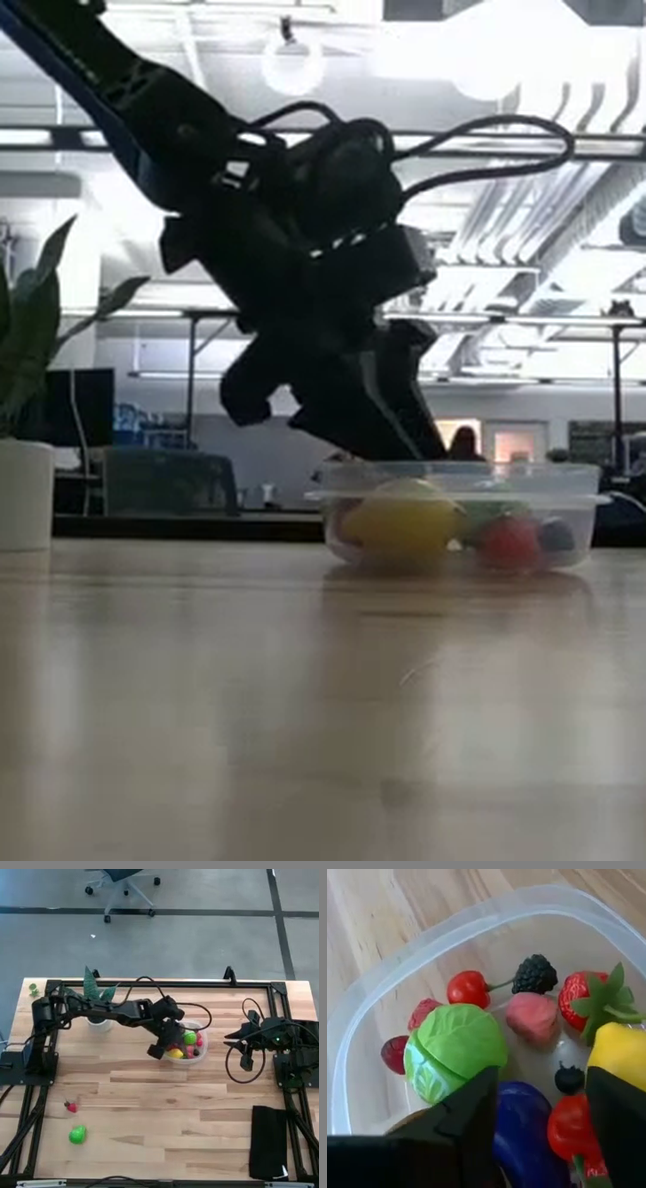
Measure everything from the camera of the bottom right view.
the yellow lemon at (x=643, y=1068) left or right of hand	right
fingertips → the small red fruit at (x=571, y=1126)	0.8 in
jaw alignment to the strawberry at (x=585, y=1000)	right: 0.7 in and up: 0.9 in
remaining gripper advance to the strawberry at (x=585, y=1000)	1.2 in
the yellow lemon at (x=643, y=1068) distance from lens	4.4 in
